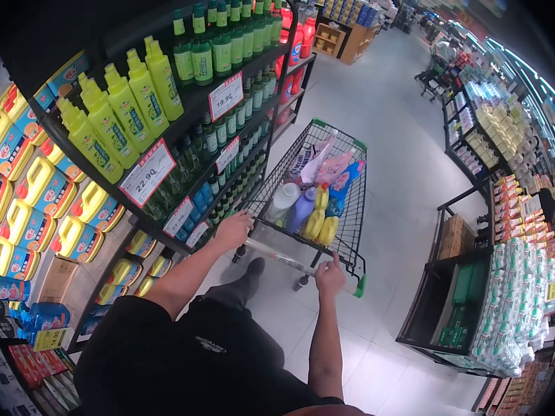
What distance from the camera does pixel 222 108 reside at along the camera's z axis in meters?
0.548

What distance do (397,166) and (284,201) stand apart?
5.202 feet

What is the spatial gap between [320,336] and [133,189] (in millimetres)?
591

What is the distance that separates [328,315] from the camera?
546mm

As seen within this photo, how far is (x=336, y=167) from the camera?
1.050 m

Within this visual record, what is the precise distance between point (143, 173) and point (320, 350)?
60.2cm

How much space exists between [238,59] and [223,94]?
0.128 metres

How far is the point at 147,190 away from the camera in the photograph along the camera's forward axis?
0.436m

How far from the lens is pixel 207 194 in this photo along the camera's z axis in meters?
0.883

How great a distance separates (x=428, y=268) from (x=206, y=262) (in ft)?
6.924

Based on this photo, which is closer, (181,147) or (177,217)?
(181,147)

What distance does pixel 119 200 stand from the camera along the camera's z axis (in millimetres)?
380

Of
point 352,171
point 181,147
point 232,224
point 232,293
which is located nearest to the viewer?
point 181,147

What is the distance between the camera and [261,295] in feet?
4.472

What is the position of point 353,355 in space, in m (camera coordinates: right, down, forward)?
(0.661, 1.230, 1.401)

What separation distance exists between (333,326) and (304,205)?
0.610m

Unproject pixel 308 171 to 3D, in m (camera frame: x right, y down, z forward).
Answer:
(0.139, -0.163, 0.937)

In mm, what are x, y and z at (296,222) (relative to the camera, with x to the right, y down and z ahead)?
(95, 74, 1060)

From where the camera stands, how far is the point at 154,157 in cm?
40.5

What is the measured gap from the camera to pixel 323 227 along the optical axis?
1036mm

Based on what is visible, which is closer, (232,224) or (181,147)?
(181,147)

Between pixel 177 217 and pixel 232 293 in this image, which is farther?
pixel 232 293

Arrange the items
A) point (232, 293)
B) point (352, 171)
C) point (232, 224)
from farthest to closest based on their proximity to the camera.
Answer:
point (352, 171) → point (232, 293) → point (232, 224)
